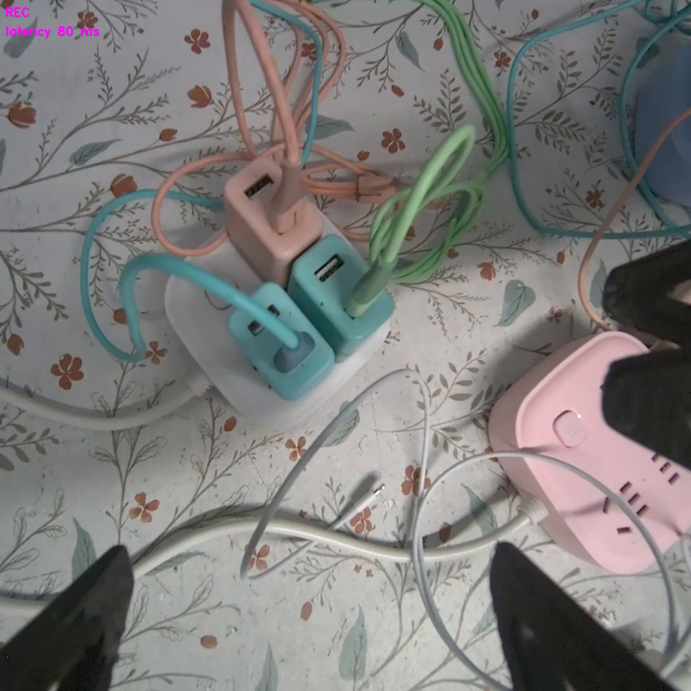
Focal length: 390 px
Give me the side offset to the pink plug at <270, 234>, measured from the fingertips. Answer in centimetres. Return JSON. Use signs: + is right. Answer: {"right_cm": -1.3}
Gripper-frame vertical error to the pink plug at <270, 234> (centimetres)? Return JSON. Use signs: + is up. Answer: {"up_cm": 5.5}
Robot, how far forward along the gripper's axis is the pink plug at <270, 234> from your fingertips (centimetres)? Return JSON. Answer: {"answer_cm": 9.4}
